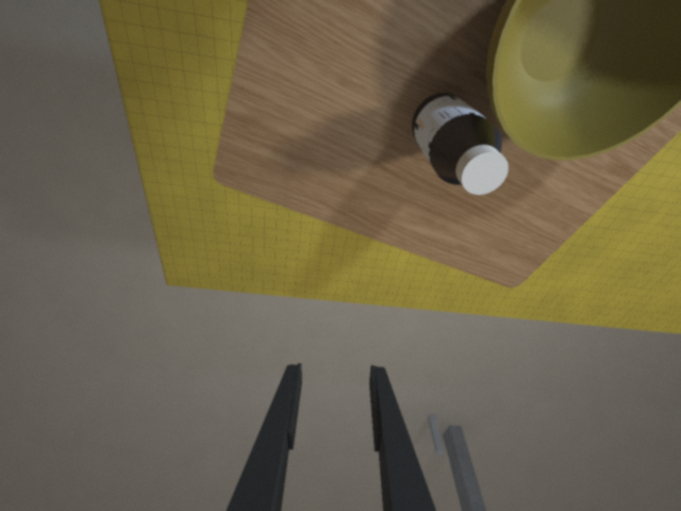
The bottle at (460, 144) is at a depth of 0.23 m.
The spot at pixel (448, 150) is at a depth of 0.23 m.
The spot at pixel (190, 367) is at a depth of 1.66 m.
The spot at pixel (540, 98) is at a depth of 0.29 m.
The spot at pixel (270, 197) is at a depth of 0.36 m.
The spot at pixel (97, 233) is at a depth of 1.16 m.
